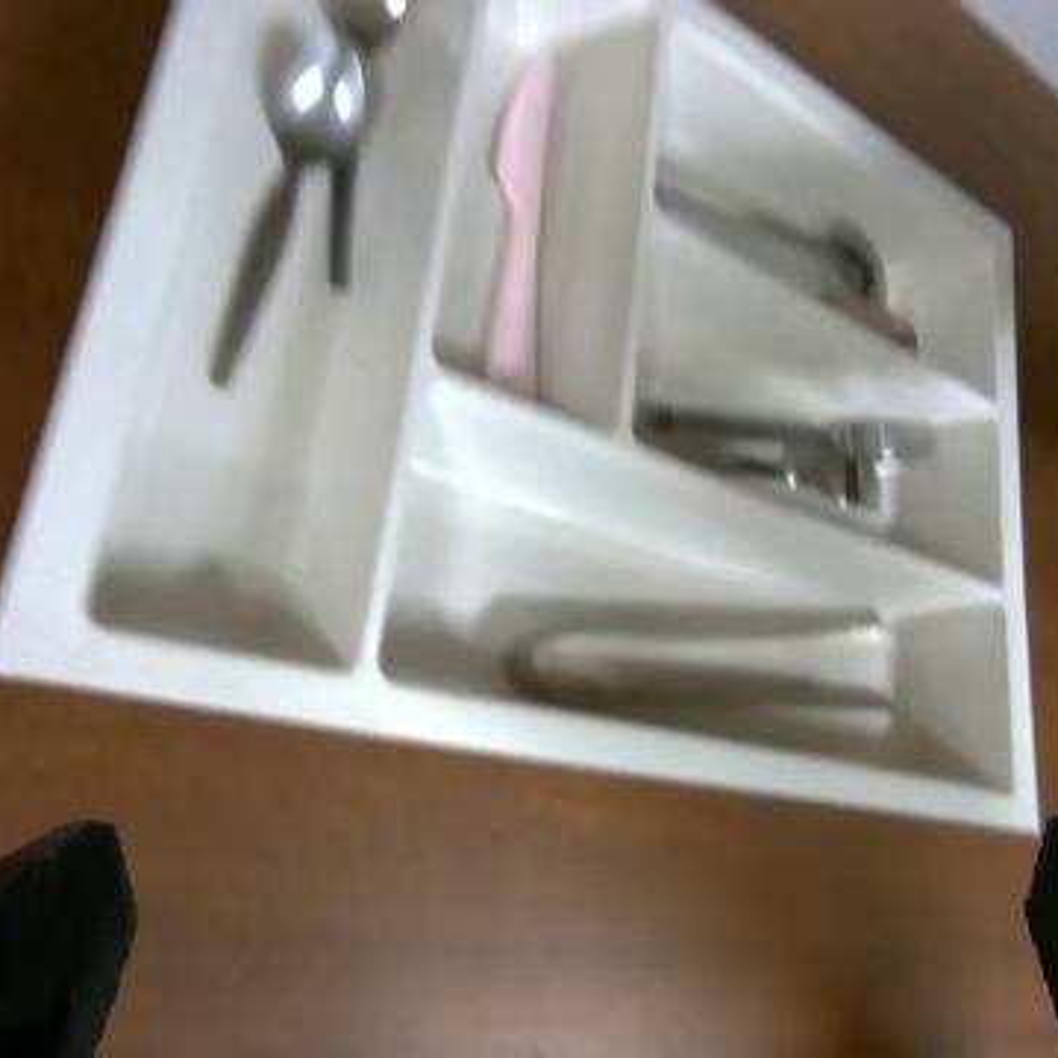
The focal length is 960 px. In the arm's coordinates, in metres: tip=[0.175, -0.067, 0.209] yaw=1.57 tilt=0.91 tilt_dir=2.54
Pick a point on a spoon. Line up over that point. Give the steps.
Spoon: at (321, 101)
Spot straight below the gripper: (125, 803)
Error right in the image ≈ 0.030 m
Error up in the image ≈ 0.236 m
Image right, in the arm's axes = (cos(yaw), sin(yaw)) = (cos(1.57), sin(1.57)) = (0.001, 1.000)
Image up, in the arm's axes = (-sin(yaw), cos(yaw)) = (-1.000, 0.001)
Move = error right * image right + error up * image up = 0.030 * (0.001, 1.000) + 0.236 * (-1.000, 0.001) = (-0.236, 0.030) m
New position = tip + move = (0.175, -0.067) + (-0.236, 0.030) = (-0.061, -0.037) m
Length of the move = sqrt((-0.236)^2 + 0.030^2) = 0.238 m
Lined up already (within 0.02 m)? 0.238 >= 0.02, so no
